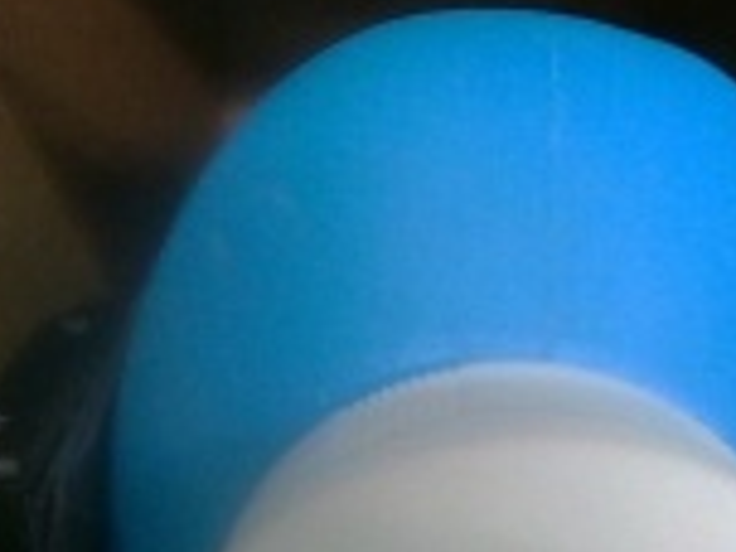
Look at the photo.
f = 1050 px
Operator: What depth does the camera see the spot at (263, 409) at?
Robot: approximately 3 inches
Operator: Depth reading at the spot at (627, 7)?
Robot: approximately 9 inches
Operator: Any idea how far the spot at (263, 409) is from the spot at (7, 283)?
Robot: approximately 1 inch
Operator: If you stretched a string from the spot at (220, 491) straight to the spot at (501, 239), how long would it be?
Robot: approximately 1 inch
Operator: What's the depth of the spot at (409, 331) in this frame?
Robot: approximately 3 inches
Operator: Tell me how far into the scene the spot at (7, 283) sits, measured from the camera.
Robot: approximately 3 inches
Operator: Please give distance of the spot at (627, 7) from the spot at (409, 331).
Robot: approximately 7 inches
